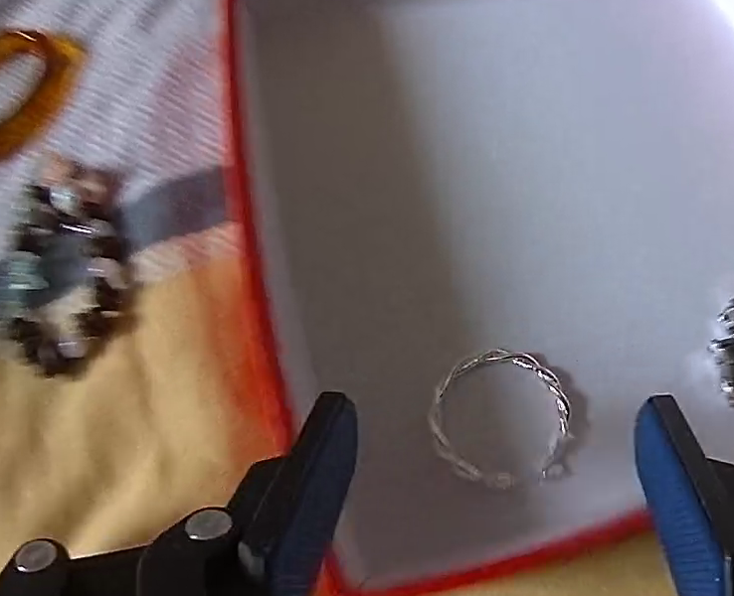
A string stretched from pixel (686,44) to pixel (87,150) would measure 0.236 m.
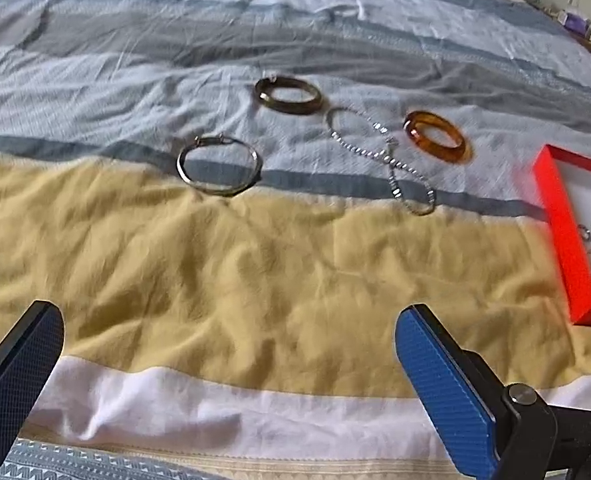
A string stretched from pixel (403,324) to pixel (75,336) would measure 0.197 m.
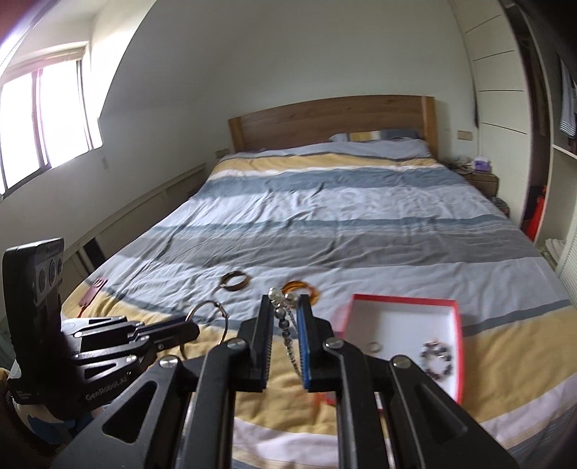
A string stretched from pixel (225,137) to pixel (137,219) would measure 1.162 m.
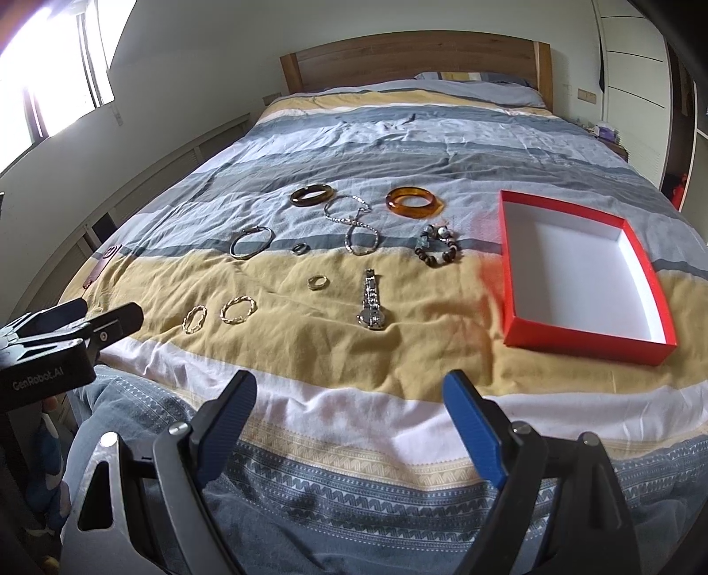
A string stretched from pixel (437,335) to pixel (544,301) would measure 0.120 m.
